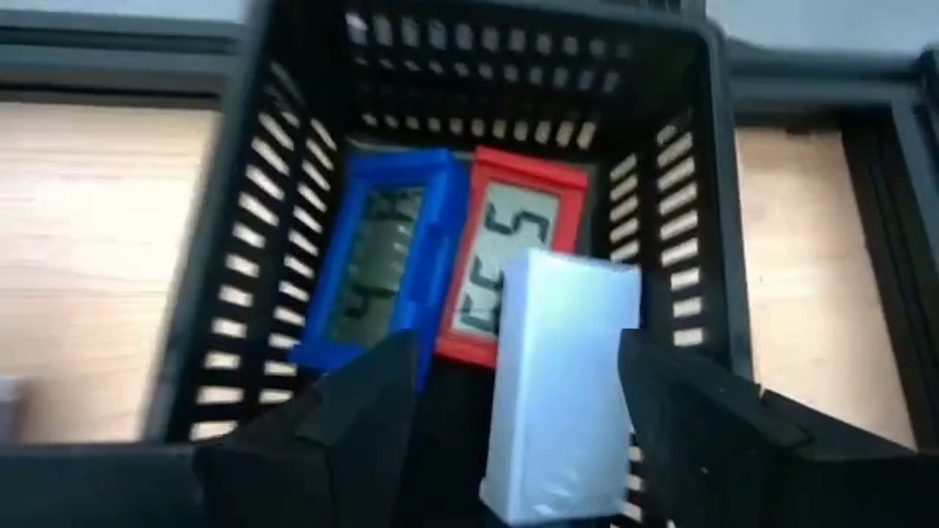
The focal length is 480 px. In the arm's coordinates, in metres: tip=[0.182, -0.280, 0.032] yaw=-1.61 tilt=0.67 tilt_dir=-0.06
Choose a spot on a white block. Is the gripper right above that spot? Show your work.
White block: pixel (558, 383)
Where the gripper would land: (514, 349)
Gap right in the picture ≈ 0.010 m
Gap up in the picture ≈ -0.008 m
Picture right, in the arm's axes = (cos(yaw), sin(yaw)) = (cos(-1.61), sin(-1.61)) = (-0.039, -0.999)
Picture up, in the arm's axes = (-sin(yaw), cos(yaw)) = (0.999, -0.039)
Move = gap right * picture right + gap up * picture up = 0.010 * (-0.039, -0.999) + (-0.008) * (0.999, -0.039) = (-0.008, -0.010) m
Goal = tip + move = (0.182, -0.280) + (-0.008, -0.010) = (0.174, -0.290) m
Distance to move = sqrt((-0.008)^2 + (-0.010)^2) = 0.013 m
Lined up (within 0.02 m)? 0.013 < 0.02, so yes
